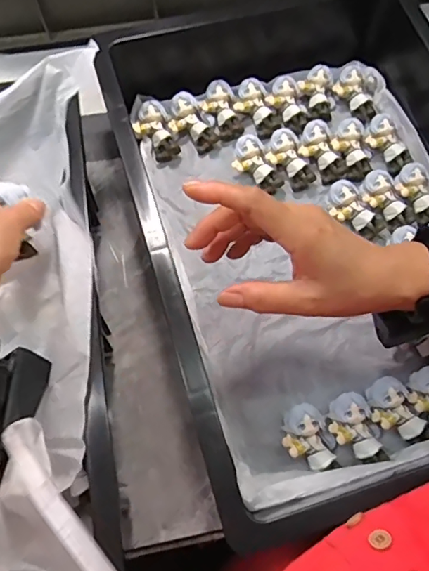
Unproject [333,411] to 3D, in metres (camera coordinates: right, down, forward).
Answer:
(0.097, 0.103, 0.402)

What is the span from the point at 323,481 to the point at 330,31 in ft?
1.56

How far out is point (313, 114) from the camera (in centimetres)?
53.8

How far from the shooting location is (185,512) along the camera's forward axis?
0.40 meters

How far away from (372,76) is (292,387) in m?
0.34

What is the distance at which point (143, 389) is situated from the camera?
1.412 ft

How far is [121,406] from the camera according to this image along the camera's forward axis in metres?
0.43

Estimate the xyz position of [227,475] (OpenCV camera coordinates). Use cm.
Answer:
(0.8, 12.2, 31.6)

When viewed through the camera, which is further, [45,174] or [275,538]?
[45,174]

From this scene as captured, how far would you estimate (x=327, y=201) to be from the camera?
491 mm

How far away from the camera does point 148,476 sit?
1.321ft

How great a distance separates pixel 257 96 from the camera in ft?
1.72

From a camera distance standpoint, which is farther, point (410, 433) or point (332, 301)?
point (410, 433)

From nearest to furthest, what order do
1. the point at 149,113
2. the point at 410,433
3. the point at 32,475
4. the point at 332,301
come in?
1. the point at 32,475
2. the point at 332,301
3. the point at 410,433
4. the point at 149,113

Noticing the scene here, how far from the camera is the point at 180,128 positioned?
516 mm

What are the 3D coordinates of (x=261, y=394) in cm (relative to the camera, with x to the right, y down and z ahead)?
(4.0, 9.2, 41.9)

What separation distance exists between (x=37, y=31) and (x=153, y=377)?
404 mm

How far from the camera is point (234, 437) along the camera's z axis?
0.40 meters

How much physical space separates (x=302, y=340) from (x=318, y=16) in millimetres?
369

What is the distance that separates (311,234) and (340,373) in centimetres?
16.8

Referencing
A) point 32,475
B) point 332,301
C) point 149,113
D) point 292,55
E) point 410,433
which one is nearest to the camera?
point 32,475

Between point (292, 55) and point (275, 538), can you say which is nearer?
point (275, 538)

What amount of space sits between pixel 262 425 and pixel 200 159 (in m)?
0.28
